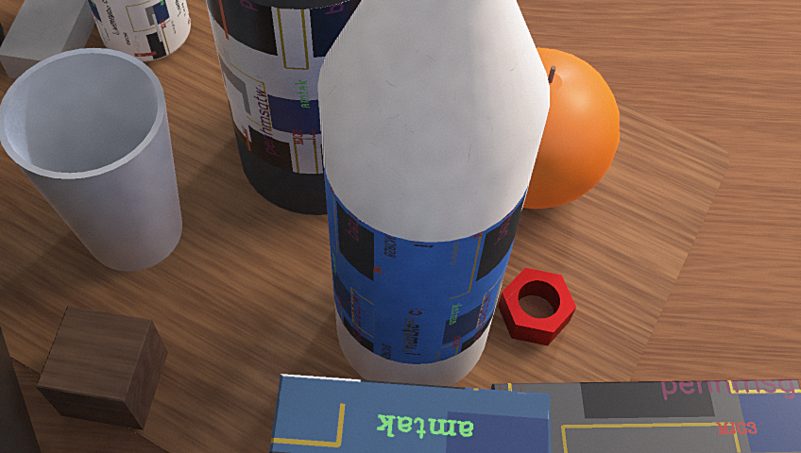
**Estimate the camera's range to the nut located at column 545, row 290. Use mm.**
Approx. 459 millimetres.

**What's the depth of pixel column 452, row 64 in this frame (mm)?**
Approx. 255 millimetres.

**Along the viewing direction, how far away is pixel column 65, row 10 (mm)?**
Approx. 530 millimetres.

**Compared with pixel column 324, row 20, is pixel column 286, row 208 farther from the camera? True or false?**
True.

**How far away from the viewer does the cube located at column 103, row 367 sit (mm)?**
Approx. 400 millimetres.

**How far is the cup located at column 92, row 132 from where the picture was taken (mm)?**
Approx. 447 millimetres.

